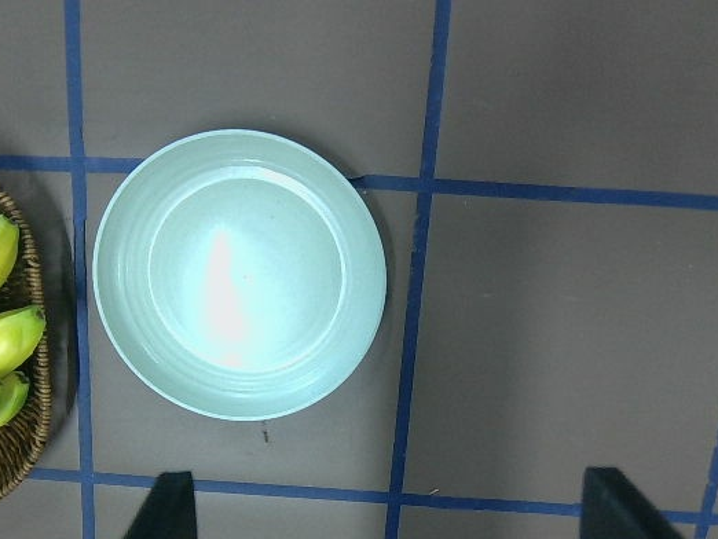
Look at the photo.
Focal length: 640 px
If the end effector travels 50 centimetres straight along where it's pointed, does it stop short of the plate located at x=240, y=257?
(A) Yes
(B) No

(B)

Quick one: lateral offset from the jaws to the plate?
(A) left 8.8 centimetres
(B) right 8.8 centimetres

(A)

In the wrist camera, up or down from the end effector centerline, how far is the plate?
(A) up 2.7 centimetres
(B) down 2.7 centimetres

(A)

